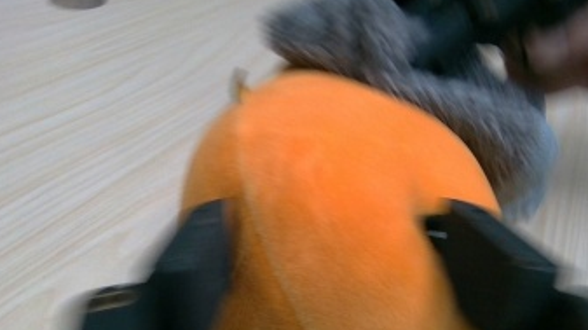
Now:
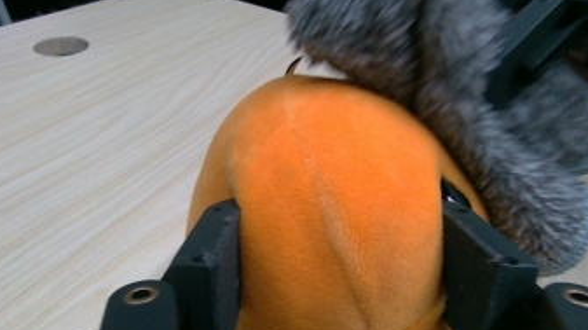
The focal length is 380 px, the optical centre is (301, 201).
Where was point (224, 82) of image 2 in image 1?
[244, 45]
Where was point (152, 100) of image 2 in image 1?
[171, 57]
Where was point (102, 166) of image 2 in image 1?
[120, 117]
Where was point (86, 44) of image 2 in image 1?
out of view
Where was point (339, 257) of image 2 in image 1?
moved
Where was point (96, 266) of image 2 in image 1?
[114, 211]
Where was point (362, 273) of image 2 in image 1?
moved
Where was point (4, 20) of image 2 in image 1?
out of view
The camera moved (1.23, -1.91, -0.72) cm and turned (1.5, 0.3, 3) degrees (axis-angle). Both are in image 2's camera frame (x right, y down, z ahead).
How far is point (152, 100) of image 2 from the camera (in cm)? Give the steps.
Match in image 1: (171, 57)
Lens distortion: small
Corrected for the turn = (171, 57) rotated by (-1.5, -0.3, -3) degrees = (163, 75)
Disparity in y = 75 − 100 = -25 px
Pixels from centre = 75 − 201 = -126 px
Depth = (focal length × move down − pixels from centre × move ahead) / disparity = (380 × (-1.91) − (-126) × (-0.72)) / (-25) = (-725.8 − 90.72) / (-25) = -816.52 / (-25) = 32.7 cm
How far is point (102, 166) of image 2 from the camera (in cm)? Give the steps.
Match in image 1: (120, 117)
Lens distortion: small
Corrected for the turn = (120, 117) rotated by (-1.5, -0.3, -3) degrees = (115, 137)
Disparity in y = 137 − 166 = -29 px
Pixels from centre = 137 − 201 = -64 px
Depth = (focal length × move down − pixels from centre × move ahead) / disparity = (380 × (-1.91) − (-64) × (-0.72)) / (-29) = (-725.8 − 46.08) / (-29) = -771.88 / (-29) = 26.6 cm
